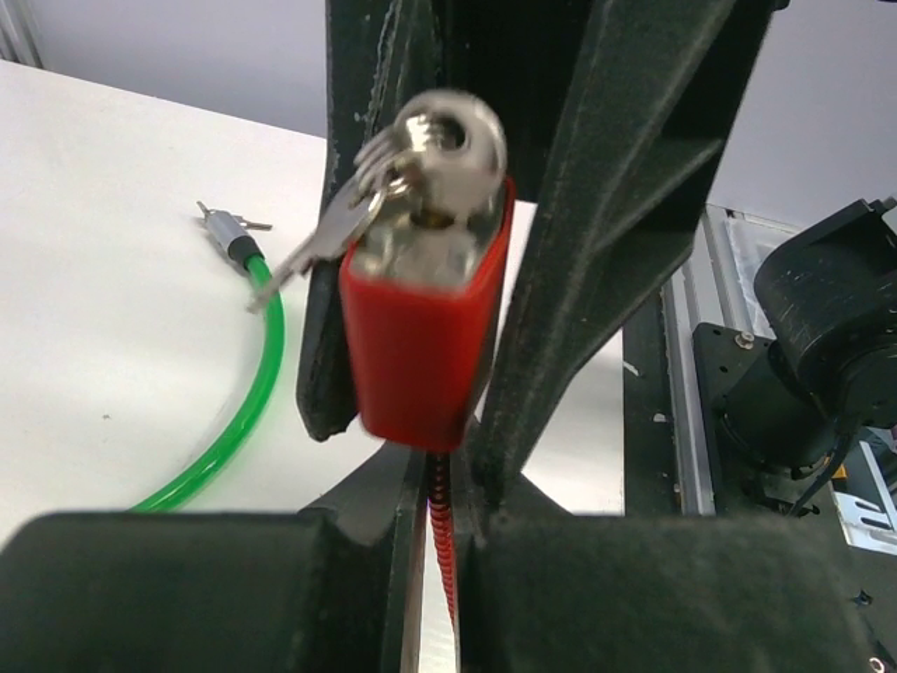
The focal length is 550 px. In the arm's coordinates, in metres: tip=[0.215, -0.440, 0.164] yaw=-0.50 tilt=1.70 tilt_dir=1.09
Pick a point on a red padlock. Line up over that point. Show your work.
Red padlock: at (418, 283)
Spot straight below the gripper: (391, 619)
Gap right in the image ~ -0.013 m (measured in the arm's xy plane; from this camera angle, the point appears right of the landing spot)
Gap up in the image ~ -0.046 m (measured in the arm's xy plane; from this camera angle, the point appears above the landing spot)
Image right, in the arm's axes = (cos(yaw), sin(yaw)) = (cos(-0.50), sin(-0.50)) = (0.878, -0.479)
Image up, in the arm's axes = (-sin(yaw), cos(yaw)) = (0.479, 0.878)
Move = gap right * image right + gap up * image up = -0.013 * (0.878, -0.479) + (-0.046) * (0.479, 0.878) = (-0.033, -0.034) m
New position = tip + move = (0.215, -0.440) + (-0.033, -0.034) = (0.182, -0.474) m
Distance to move = sqrt((-0.033)**2 + (-0.034)**2) = 0.047 m
Already lined up (within 0.02 m)? 0.047 >= 0.02, so no
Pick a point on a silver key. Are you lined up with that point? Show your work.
Silver key: at (346, 216)
Spot straight below the gripper: (391, 619)
Gap right in the image ~ -0.022 m
Gap up in the image ~ -0.036 m (measured in the arm's xy plane; from this camera angle, the point appears above the landing spot)
Image right, in the arm's axes = (cos(yaw), sin(yaw)) = (cos(-0.50), sin(-0.50)) = (0.878, -0.479)
Image up, in the arm's axes = (-sin(yaw), cos(yaw)) = (0.479, 0.878)
Move = gap right * image right + gap up * image up = -0.022 * (0.878, -0.479) + (-0.036) * (0.479, 0.878) = (-0.037, -0.021) m
New position = tip + move = (0.215, -0.440) + (-0.037, -0.021) = (0.178, -0.461) m
Distance to move = sqrt((-0.037)**2 + (-0.021)**2) = 0.043 m
Lined up (within 0.02 m)? 0.043 >= 0.02, so no
